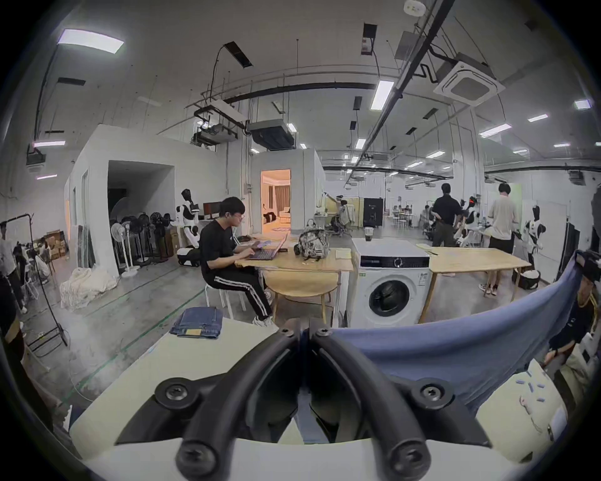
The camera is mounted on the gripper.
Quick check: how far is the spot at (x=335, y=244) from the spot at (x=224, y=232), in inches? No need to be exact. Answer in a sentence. From the spot at (x=335, y=244) to the spot at (x=224, y=232) it is 149 inches.
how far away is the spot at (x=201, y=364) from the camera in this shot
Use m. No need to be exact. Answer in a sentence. The distance between the lens and the spot at (x=201, y=364) is 0.56 meters.
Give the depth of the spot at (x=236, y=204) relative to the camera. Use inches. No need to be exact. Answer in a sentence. The camera is separated from the spot at (x=236, y=204) by 57 inches.
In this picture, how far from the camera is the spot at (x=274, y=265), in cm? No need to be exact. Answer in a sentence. From the lens, the spot at (x=274, y=265) is about 139 centimeters away.
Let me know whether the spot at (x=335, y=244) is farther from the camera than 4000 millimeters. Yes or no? Yes.
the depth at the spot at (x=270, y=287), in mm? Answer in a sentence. The camera is separated from the spot at (x=270, y=287) by 1622 millimeters.
